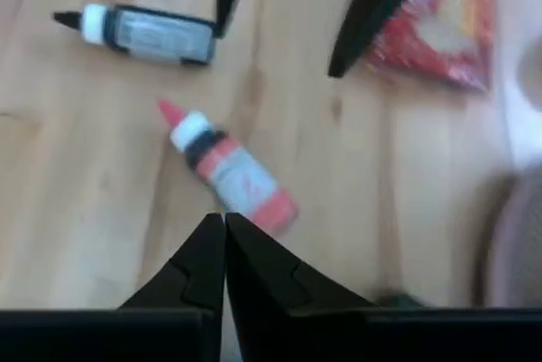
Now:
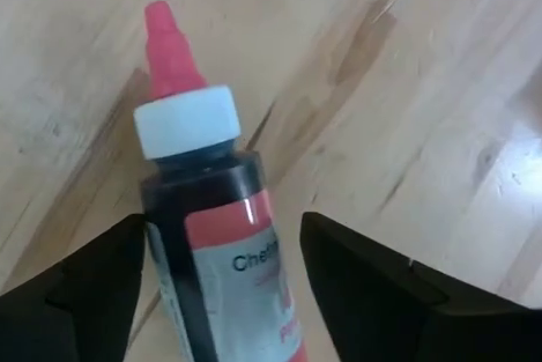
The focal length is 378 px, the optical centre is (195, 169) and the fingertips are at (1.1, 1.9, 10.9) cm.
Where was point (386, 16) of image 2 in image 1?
[260, 72]
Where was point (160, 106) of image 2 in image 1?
[180, 128]
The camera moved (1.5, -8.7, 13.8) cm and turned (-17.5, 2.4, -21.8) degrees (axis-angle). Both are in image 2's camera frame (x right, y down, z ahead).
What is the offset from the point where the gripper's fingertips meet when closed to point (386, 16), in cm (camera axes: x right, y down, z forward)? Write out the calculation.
Match in image 1: (260, 72)
Lens distortion: small
Corrected for the turn = (260, 72) rotated by (17.5, -2.4, 21.8) degrees = (310, -27)
Parallax in x = 310 − 386 = -76 px
Pixels from centre = 310 − 195 = 115 px
Depth = (focal length × move right − pixels from centre × move ahead) / parallax = (378 × 1.5 − 115 × 13.8) / (-76) = (567 − 1587) / (-76) = -1020 / (-76) = 13.4 cm
Right of the camera = (x − centre x) × depth / focal length = (386 − 195) × 13.4 / 378 = 6.8 cm
Down from the camera = (y − centre y) × depth / focal length = (16 − 169) × 13.4 / 378 = -5.4 cm
Offset = (right, down, depth) − fingertips = (6.8, -5.4, 13.4) − (1.1, 1.9, 10.9) = (5.7, -7.3, 2.5) cm
Would the fingertips close on that exact spot? no
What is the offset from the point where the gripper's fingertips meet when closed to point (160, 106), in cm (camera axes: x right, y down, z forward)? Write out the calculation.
Match in image 1: (180, 128)
Lens distortion: small
Corrected for the turn = (180, 128) rotated by (17.5, -2.4, 21.8) degrees = (203, 0)
Parallax in y = 0 − 106 = -106 px
Pixels from centre = 0 − 169 = -169 px
Depth = (focal length × move down − pixels from centre × move ahead) / parallax = (378 × (-8.7) − (-169) × 13.8) / (-106) = (-3288.6 − (-2332.2)) / (-106) = -956.4 / (-106) = 9.0 cm
Right of the camera = (x − centre x) × depth / focal length = (160 − 195) × 9.0 / 378 = -0.8 cm
Down from the camera = (y − centre y) × depth / focal length = (106 − 169) × 9.0 / 378 = -1.5 cm
Offset = (right, down, depth) − fingertips = (-0.8, -1.5, 9.0) − (1.1, 1.9, 10.9) = (-1.9, -3.4, -1.9) cm
Would the fingertips close on that exact spot? no
